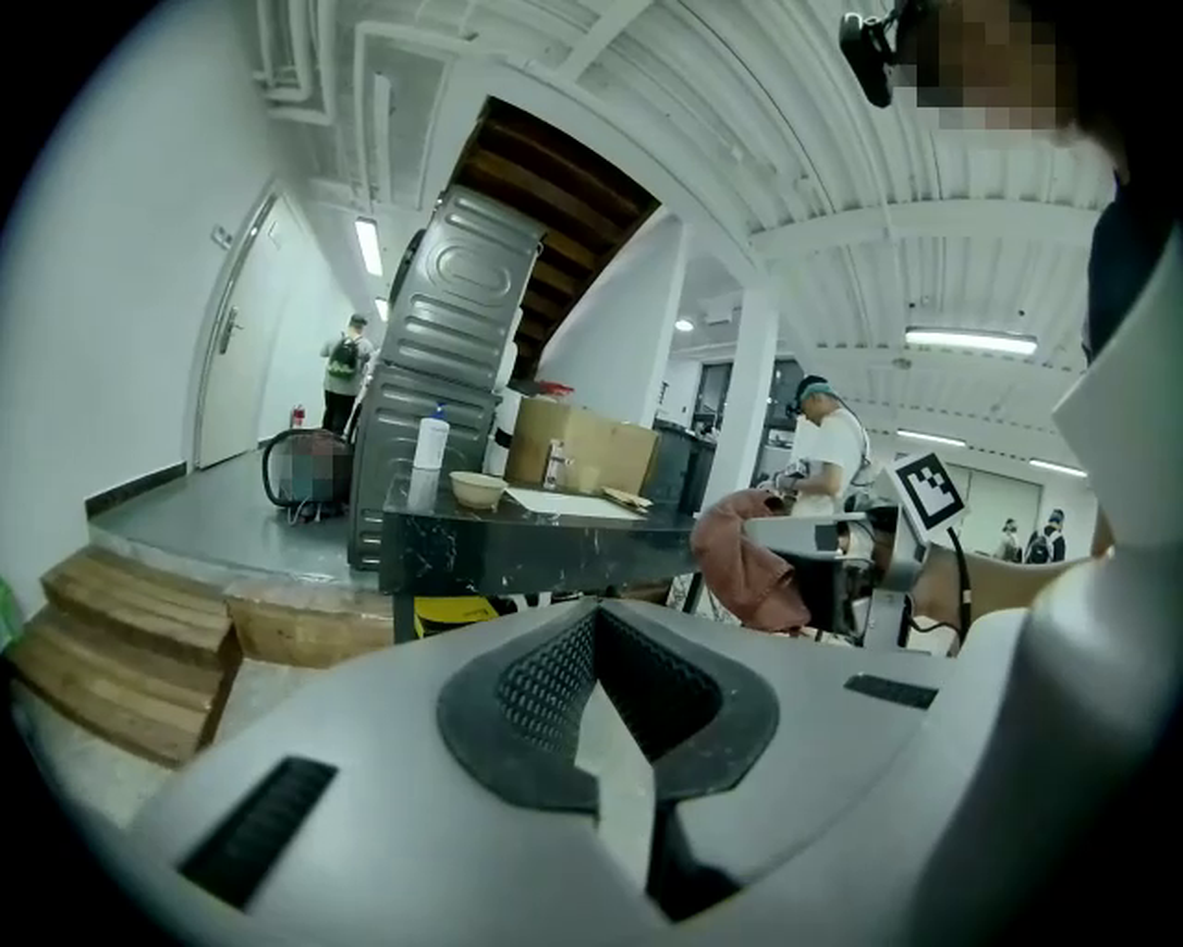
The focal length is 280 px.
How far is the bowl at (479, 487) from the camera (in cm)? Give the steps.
Actual span: about 10.7 cm
Edges: (451, 491), (507, 491)
Span in pixels = 507 - 451 = 56 px
Depth = focal length * actual span / span in pixels = 280 * 10.7 / 56 = 53.5 cm
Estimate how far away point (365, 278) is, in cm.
282.5
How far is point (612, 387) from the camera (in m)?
1.847
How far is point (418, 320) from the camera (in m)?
0.905
